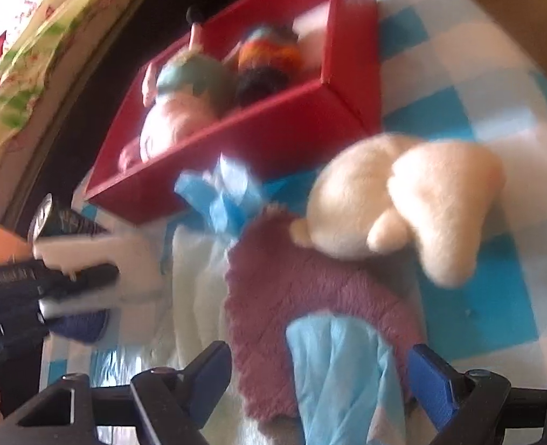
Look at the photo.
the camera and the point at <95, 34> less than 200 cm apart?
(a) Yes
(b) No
(a)
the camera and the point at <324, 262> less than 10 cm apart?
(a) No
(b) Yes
(a)
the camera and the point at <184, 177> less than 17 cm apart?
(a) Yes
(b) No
(b)
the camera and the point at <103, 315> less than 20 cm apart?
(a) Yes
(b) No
(b)
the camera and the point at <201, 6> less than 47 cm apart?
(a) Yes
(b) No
(b)
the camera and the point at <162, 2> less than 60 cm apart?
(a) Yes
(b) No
(b)
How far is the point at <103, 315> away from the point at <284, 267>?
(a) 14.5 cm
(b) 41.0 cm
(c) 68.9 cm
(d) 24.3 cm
(d)
